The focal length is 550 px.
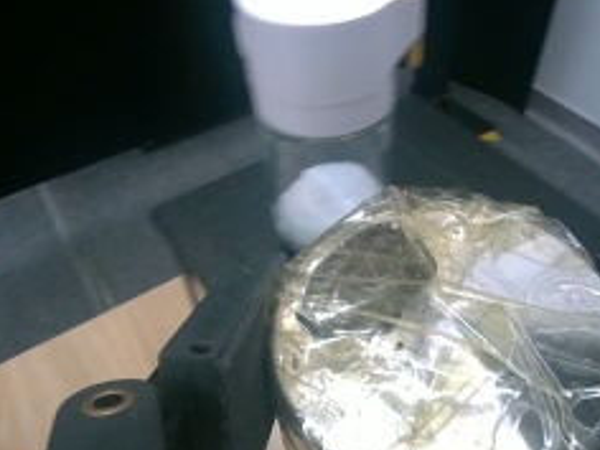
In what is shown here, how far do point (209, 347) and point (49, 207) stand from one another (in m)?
1.676

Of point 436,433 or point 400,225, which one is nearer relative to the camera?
point 436,433

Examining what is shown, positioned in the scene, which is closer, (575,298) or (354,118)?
(575,298)

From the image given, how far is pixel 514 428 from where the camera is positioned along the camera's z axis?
0.070 metres

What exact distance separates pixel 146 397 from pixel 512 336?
2.02 inches

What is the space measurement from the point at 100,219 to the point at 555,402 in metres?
1.582

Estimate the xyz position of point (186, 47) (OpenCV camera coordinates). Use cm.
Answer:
(-22.9, -37.0, 123.3)

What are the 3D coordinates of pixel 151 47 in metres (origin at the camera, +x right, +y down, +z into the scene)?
(-0.292, -0.358, 1.204)

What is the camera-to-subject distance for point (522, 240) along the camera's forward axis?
0.094m

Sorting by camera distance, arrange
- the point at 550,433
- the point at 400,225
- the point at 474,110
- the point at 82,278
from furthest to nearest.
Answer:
the point at 474,110
the point at 82,278
the point at 400,225
the point at 550,433

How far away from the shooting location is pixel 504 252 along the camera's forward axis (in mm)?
91

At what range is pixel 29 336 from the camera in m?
1.287

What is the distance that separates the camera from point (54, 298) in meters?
1.365

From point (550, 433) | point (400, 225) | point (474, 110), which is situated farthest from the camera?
point (474, 110)

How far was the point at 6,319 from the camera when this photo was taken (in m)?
1.336

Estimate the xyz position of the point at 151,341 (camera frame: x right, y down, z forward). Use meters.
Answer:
(-0.154, 0.125, 0.614)

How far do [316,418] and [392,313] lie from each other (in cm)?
2.0

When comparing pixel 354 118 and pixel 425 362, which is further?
pixel 354 118

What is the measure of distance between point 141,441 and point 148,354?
567mm

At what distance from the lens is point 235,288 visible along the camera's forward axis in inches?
3.66

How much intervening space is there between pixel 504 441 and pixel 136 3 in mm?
1216

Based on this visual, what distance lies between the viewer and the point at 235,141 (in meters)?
1.770

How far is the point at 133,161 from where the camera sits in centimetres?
173.3
